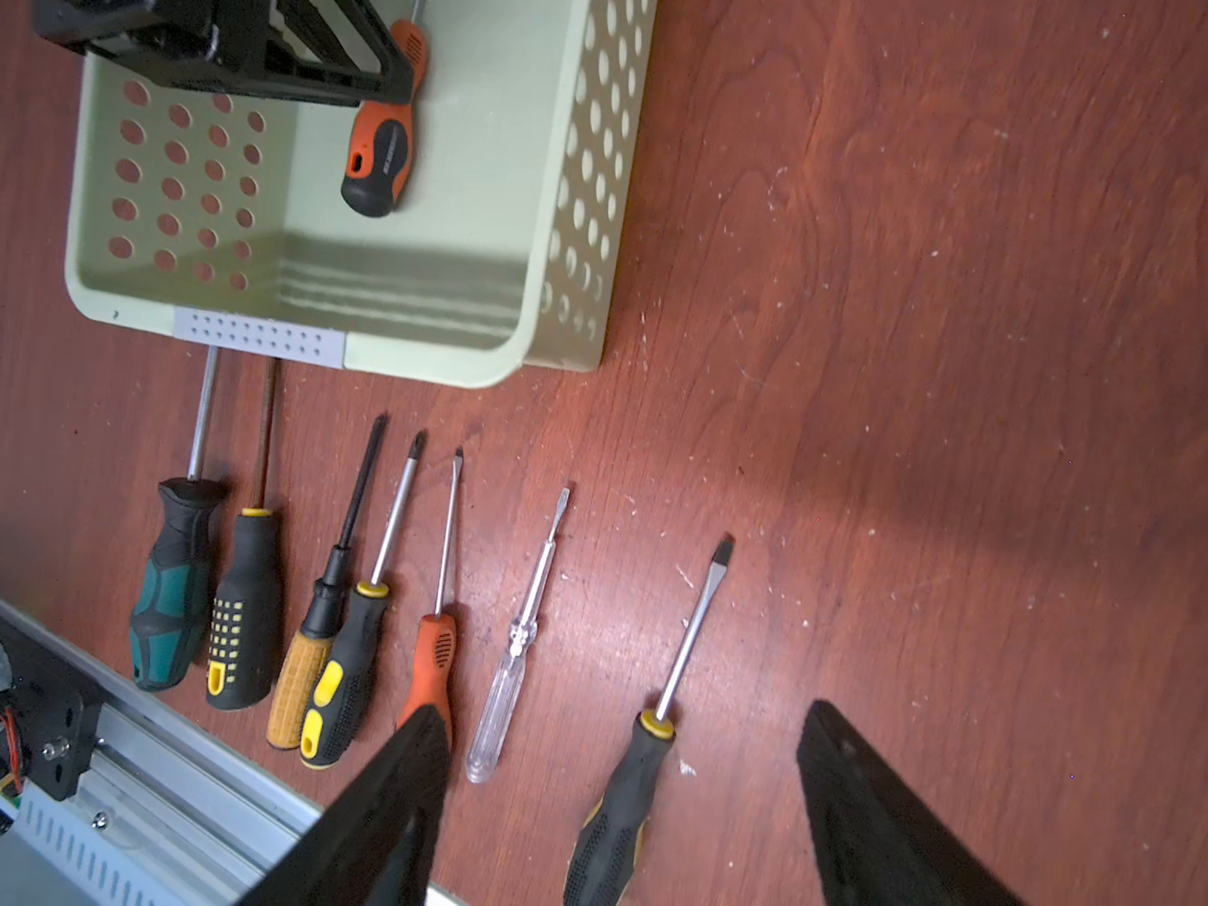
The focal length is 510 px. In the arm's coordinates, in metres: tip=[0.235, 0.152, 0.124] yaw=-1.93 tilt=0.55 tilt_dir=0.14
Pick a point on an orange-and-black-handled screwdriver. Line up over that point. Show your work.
Orange-and-black-handled screwdriver: at (382, 137)
Where the gripper would land: (717, 587)
Offset right in the picture ≈ -0.149 m
Offset up in the picture ≈ 0.182 m
Picture right, in the arm's axes = (cos(yaw), sin(yaw)) = (cos(-1.93), sin(-1.93)) = (-0.352, -0.936)
Picture up, in the arm's axes = (-sin(yaw), cos(yaw)) = (0.936, -0.352)
Move = offset right × picture right + offset up × picture up = -0.149 × (-0.352, -0.936) + 0.182 × (0.936, -0.352) = (0.223, 0.075) m
Target = tip + move = (0.235, 0.152) + (0.223, 0.075) = (0.458, 0.227) m
Distance to move = √(0.223² + 0.075²) = 0.235 m
Lined up already (within 0.02 m)? 0.235 ≥ 0.02, so no
